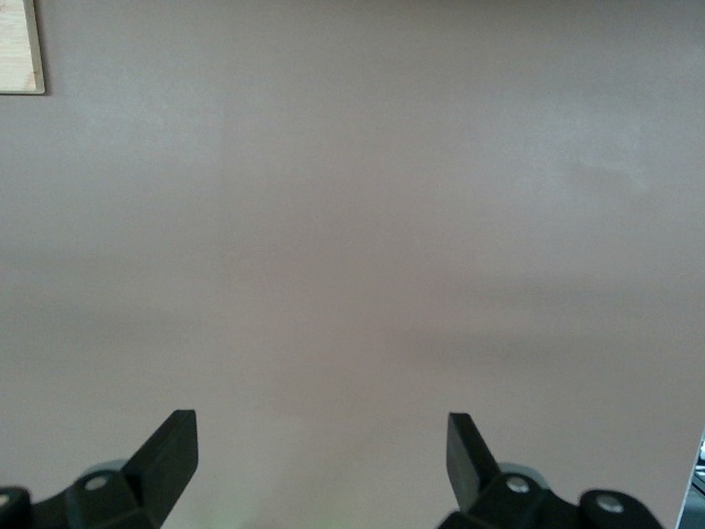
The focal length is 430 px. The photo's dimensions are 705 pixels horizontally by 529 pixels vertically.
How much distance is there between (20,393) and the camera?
0.618m

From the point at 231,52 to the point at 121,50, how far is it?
5.38 inches

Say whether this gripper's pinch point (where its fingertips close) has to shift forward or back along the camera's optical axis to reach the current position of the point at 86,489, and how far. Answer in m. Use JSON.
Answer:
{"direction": "back", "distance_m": 0.061}

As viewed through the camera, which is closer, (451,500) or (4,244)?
(4,244)

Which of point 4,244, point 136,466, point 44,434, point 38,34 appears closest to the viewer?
point 136,466

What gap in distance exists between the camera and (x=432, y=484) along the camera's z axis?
668mm

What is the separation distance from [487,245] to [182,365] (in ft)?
1.533

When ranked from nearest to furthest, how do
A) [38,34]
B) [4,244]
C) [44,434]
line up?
[38,34]
[4,244]
[44,434]

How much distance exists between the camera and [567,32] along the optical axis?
533 mm

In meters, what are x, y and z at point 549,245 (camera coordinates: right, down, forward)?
(0.270, -0.029, 0.591)

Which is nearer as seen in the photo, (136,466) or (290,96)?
(136,466)

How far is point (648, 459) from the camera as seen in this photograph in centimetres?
66.9

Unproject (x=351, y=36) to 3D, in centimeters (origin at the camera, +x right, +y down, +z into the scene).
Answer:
(-0.4, -28.6, 52.8)

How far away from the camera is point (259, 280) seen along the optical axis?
23.30 inches

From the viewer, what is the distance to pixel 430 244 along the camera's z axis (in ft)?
1.925

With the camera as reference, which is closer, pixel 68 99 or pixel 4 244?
pixel 68 99

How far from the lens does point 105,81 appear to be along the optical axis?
0.532 m

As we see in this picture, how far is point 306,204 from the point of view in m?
0.571

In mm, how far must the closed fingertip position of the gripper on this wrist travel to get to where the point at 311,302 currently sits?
440

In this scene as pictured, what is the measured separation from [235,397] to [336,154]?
0.379 meters

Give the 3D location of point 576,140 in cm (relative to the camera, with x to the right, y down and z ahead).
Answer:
(29.4, -16.7, 56.2)

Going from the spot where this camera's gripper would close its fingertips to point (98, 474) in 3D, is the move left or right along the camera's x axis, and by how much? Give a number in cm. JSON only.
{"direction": "left", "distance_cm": 5.8}

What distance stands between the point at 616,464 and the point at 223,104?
0.792 m

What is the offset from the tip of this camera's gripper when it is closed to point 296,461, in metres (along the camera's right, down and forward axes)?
(-0.079, 0.241, 0.490)

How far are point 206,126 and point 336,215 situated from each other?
0.665ft

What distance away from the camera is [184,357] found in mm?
613

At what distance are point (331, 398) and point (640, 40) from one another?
2.080ft
